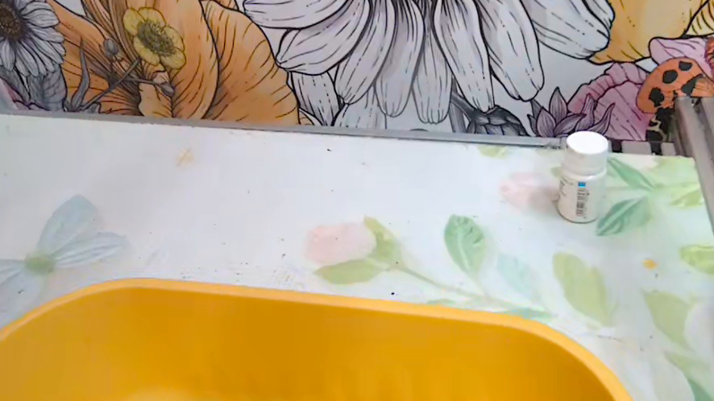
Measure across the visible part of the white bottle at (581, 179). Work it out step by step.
Actual size ≈ 5.4 cm
Edges: (575, 222), (588, 131)
Apparent size = √((588 − 575)² + (222 − 131)²) = 92 px
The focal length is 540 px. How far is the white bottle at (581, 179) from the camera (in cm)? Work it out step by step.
Distance from the camera = focal length × actual size ÷ apparent size = 540 × 5.4 ÷ 92 = 31.7 cm
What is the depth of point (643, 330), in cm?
28.0
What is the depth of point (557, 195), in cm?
36.7
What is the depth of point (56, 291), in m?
0.329
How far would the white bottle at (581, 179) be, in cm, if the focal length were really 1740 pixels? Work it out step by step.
Distance from the camera = focal length × actual size ÷ apparent size = 1740 × 5.4 ÷ 92 = 102.1 cm
